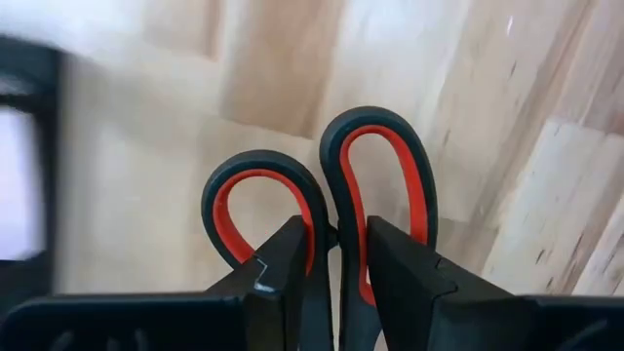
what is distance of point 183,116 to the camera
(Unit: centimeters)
12 centimeters
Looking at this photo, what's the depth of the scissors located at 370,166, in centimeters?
13 centimeters
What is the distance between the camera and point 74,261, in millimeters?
140 millimeters
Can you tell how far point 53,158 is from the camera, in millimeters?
124 millimeters
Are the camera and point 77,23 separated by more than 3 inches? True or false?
true
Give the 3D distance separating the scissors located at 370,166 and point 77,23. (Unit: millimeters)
121 millimeters
